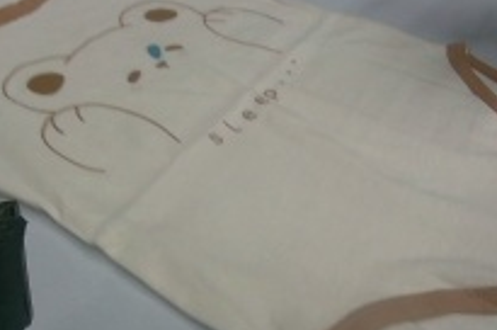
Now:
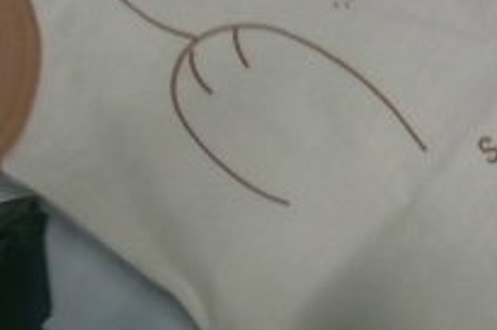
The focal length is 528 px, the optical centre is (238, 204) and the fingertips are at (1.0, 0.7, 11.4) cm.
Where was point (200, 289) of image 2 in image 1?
[57, 205]
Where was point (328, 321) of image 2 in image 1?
[125, 210]
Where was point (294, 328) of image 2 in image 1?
[106, 215]
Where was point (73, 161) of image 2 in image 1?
out of view
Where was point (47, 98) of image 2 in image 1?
out of view
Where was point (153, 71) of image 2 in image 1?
[32, 127]
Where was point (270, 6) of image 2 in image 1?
[96, 95]
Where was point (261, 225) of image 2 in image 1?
[90, 180]
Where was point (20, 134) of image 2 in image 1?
out of view
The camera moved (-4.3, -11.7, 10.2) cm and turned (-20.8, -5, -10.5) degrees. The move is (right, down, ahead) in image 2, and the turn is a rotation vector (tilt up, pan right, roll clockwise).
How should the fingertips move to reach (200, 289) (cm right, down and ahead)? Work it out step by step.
Match in image 1: (57, 205)
Lens distortion: small
Without the rotation = (57, 205) rotated by (20.8, 5, 10.5) degrees = (116, -24)
Parallax in y = -24 - 289 = -313 px
Pixels from centre = -24 - 204 = -228 px
Depth = (focal length * move down - pixels from centre * move ahead) / parallax = (528 * (-11.7) - (-228) * 10.2) / (-313) = (-6177.6 - (-2325.6)) / (-313) = -3852 / (-313) = 12.3 cm
Right of the camera = (x - centre x) * depth / focal length = (200 - 238) * 12.3 / 528 = -0.9 cm
Down from the camera = (y - centre y) * depth / focal length = (289 - 204) * 12.3 / 528 = 2.0 cm
Offset = (right, down, depth) - fingertips = (-0.9, 2.0, 12.3) - (1.0, 0.7, 11.4) = (-1.9, 1.3, 0.9) cm
Would the fingertips close on that exact spot? maybe
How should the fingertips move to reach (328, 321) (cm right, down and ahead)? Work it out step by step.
Match in image 1: (125, 210)
Lens distortion: small
Without the rotation = (125, 210) rotated by (20.8, 5, 10.5) degrees = (186, -6)
Parallax in y = -6 - 321 = -327 px
Pixels from centre = -6 - 204 = -210 px
Depth = (focal length * move down - pixels from centre * move ahead) / parallax = (528 * (-11.7) - (-210) * 10.2) / (-327) = (-6177.6 - (-2142)) / (-327) = -4035.6 / (-327) = 12.3 cm
Right of the camera = (x - centre x) * depth / focal length = (328 - 238) * 12.3 / 528 = 2.1 cm
Down from the camera = (y - centre y) * depth / focal length = (321 - 204) * 12.3 / 528 = 2.7 cm
Offset = (right, down, depth) - fingertips = (2.1, 2.7, 12.3) - (1.0, 0.7, 11.4) = (1.1, 2.0, 0.9) cm
Would the fingertips close on that exact spot? no
